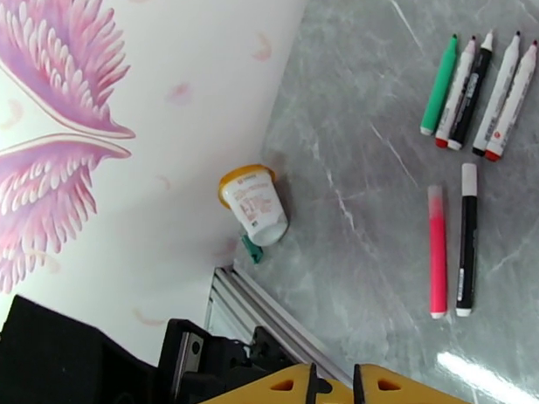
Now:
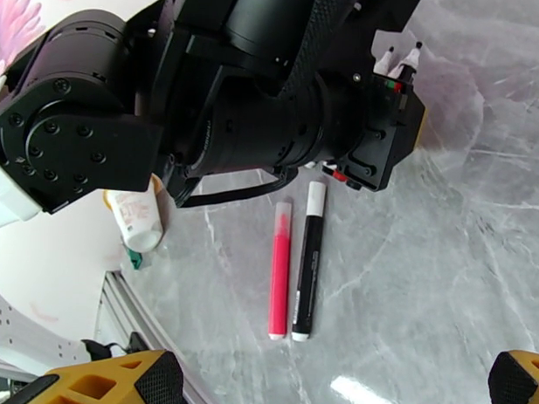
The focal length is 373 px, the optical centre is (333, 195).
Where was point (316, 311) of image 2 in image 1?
[478, 285]
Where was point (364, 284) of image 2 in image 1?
[524, 255]
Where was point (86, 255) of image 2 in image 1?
[194, 253]
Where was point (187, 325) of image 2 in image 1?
[327, 313]
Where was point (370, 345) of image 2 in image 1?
[532, 311]
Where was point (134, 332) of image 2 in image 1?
[259, 327]
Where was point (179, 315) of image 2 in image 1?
[316, 304]
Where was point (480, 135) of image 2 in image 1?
out of view
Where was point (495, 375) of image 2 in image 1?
on the gripper
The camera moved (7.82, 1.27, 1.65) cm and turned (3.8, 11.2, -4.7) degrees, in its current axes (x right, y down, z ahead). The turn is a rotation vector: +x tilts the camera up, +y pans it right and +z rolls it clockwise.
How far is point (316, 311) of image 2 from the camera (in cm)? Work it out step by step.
Match in image 1: (478, 285)
Lens distortion: too large to triangulate
Depth ≈ 31.8 cm
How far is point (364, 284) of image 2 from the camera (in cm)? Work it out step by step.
Match in image 1: (524, 255)
Lens distortion: too large to triangulate
Depth ≈ 29.7 cm
